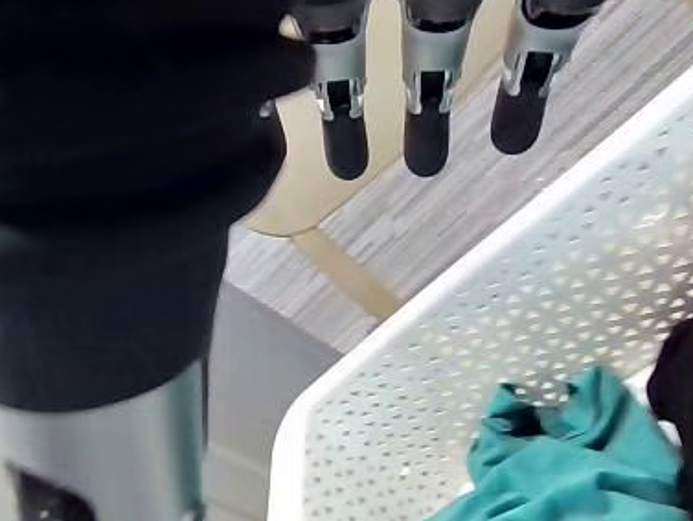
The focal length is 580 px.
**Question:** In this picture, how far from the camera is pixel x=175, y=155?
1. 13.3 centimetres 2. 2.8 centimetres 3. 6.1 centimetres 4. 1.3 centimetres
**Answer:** 3

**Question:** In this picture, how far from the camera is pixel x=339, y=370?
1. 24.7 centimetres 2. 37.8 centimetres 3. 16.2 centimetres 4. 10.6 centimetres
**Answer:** 2

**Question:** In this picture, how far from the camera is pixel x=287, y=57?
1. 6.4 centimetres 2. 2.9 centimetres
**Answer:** 1

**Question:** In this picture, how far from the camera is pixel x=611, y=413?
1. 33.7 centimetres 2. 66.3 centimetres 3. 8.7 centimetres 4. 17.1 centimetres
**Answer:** 1

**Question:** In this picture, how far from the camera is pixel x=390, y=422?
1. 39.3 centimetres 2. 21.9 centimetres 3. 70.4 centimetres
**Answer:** 1

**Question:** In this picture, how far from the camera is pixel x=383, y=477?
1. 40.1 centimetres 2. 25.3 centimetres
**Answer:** 1

